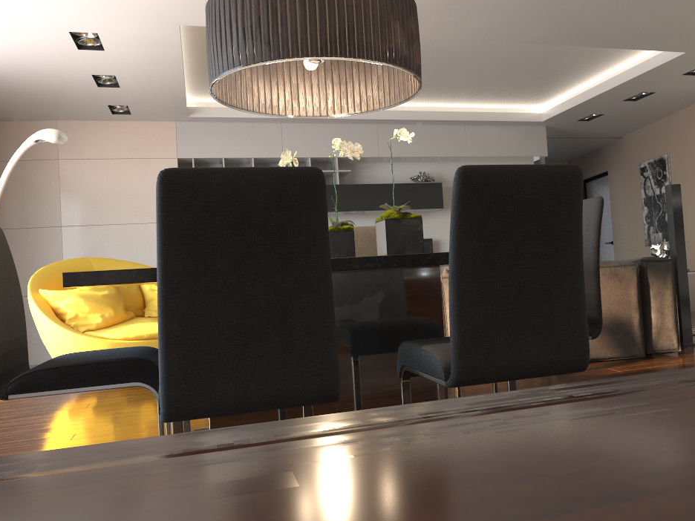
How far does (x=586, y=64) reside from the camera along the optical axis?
635 cm

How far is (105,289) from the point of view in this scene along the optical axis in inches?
210

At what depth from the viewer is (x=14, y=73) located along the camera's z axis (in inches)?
217

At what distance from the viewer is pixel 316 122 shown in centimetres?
759

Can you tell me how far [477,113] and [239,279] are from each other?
22.4ft

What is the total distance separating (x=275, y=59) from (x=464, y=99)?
18.9 feet

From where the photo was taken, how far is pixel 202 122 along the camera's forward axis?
7368mm

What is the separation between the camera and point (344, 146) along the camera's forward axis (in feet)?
7.64

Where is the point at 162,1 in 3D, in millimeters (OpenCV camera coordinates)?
(-1160, -1632, 4221)

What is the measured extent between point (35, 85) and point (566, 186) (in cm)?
546

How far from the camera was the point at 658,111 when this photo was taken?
25.4 ft

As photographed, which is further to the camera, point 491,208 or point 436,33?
point 436,33

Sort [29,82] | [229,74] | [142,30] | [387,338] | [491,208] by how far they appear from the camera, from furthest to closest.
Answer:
1. [29,82]
2. [142,30]
3. [387,338]
4. [229,74]
5. [491,208]

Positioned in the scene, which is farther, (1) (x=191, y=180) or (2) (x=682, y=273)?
(2) (x=682, y=273)

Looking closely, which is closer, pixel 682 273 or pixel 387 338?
pixel 387 338

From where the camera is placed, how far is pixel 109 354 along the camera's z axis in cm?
230

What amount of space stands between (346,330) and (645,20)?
3819 millimetres

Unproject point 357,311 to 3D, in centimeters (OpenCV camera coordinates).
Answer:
(4, 19, 247)

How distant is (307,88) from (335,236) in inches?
22.5

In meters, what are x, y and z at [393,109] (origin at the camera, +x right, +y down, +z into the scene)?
(0.56, -1.80, 7.74)

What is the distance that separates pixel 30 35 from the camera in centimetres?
472

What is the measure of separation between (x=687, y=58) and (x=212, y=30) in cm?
501

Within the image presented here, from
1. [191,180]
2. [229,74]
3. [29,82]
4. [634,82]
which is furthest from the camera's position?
[634,82]
